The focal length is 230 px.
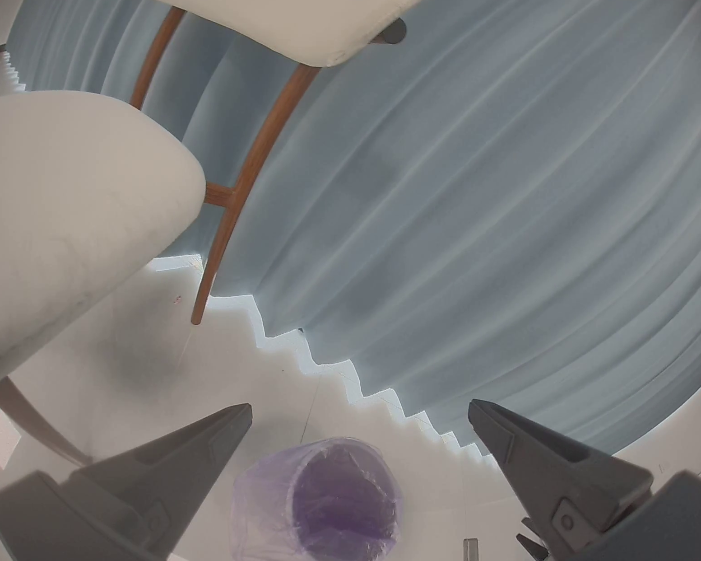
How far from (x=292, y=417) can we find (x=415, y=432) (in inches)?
20.76

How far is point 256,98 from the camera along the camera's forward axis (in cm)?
37.2

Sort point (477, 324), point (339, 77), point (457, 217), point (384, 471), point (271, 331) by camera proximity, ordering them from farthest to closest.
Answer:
point (271, 331), point (477, 324), point (457, 217), point (384, 471), point (339, 77)

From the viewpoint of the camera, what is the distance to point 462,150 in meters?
0.389

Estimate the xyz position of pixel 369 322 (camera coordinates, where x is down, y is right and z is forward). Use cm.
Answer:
(10.2, 4.6, 56.8)

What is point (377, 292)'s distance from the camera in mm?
563

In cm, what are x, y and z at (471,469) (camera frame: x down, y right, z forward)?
(87.9, 56.3, 82.1)

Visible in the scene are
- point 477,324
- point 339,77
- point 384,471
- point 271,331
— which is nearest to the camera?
point 339,77

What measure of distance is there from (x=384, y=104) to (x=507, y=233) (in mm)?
381

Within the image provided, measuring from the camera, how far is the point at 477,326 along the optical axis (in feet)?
1.723

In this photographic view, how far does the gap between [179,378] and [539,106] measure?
965 millimetres

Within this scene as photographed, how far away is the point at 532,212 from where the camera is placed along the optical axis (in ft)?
1.427

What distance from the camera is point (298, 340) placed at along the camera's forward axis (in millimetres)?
747

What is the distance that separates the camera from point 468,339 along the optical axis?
1.761ft

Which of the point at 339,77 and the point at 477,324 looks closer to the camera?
the point at 339,77

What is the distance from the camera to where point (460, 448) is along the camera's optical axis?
2.915 ft

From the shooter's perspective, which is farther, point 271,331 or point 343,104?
point 271,331

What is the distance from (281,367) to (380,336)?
1.005 feet

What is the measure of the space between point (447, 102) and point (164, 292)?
77.9 cm

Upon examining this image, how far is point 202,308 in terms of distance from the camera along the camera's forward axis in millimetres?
518

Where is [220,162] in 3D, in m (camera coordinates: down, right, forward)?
(-0.261, -0.286, 0.448)

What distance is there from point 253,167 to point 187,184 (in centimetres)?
12.4
